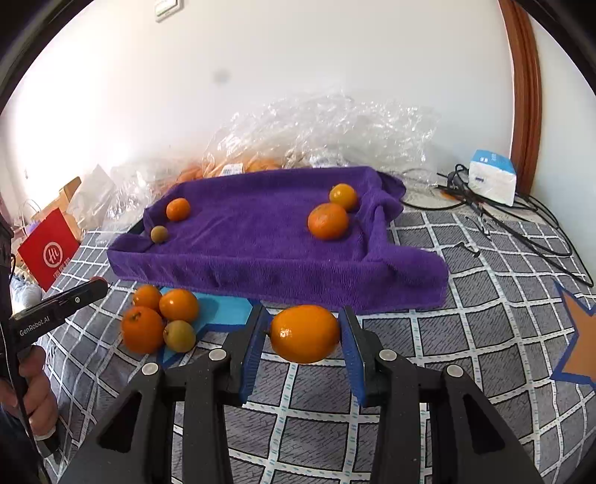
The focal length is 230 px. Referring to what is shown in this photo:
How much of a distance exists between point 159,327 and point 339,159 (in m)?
0.330

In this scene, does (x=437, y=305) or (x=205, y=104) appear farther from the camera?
(x=205, y=104)

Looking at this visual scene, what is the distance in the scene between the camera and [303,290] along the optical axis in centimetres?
17.2

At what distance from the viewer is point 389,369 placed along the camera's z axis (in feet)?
0.221

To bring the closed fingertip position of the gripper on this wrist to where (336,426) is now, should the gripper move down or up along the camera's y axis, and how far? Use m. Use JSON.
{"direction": "down", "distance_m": 0.064}

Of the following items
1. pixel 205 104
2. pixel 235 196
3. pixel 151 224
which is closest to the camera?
pixel 151 224

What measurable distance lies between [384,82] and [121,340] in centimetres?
56.8

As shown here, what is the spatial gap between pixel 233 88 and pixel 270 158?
0.671 feet

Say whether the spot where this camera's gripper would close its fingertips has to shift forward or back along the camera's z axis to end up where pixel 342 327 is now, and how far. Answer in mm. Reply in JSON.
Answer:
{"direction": "back", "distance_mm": 24}

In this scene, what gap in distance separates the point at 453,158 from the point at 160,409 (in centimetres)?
56.8

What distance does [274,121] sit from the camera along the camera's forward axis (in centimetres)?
39.0

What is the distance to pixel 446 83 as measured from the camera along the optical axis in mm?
301

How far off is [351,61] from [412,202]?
0.313m

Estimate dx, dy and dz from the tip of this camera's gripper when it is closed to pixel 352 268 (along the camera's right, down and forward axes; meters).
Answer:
(0.033, -0.026, 0.027)

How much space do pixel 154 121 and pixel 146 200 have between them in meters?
0.290

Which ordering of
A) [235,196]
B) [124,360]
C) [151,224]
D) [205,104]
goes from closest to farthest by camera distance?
[124,360]
[151,224]
[235,196]
[205,104]

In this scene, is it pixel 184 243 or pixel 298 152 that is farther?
pixel 298 152

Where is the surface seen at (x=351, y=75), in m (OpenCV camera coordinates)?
(0.095, -0.349, 0.342)

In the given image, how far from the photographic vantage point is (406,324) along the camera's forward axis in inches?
5.97

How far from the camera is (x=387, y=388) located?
0.204 feet

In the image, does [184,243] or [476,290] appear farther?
[184,243]

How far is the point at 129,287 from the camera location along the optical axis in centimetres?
22.0

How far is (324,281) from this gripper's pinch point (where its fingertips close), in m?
0.041

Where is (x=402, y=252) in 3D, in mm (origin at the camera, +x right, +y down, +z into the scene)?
(73, -1, 157)

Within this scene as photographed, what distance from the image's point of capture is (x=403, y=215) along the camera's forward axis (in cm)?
25.9

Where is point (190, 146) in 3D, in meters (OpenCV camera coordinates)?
(-0.284, -0.272, 0.486)

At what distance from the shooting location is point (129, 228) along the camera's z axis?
12.97 inches
